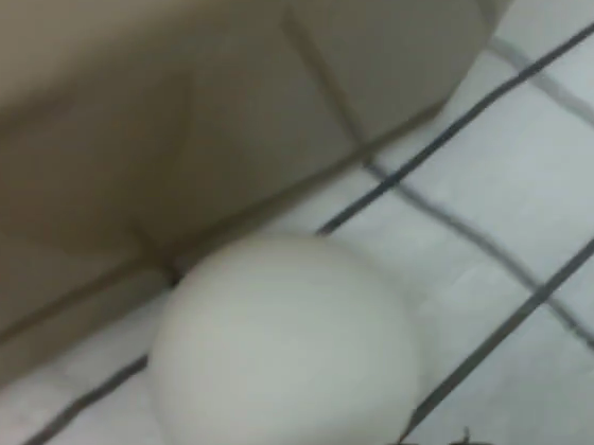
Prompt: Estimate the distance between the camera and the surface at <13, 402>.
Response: ~16 centimetres.

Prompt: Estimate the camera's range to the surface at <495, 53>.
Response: ~23 centimetres.

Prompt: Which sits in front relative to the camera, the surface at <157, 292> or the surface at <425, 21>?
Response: The surface at <425, 21>.

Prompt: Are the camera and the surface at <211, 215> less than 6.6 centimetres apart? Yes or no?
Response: No.

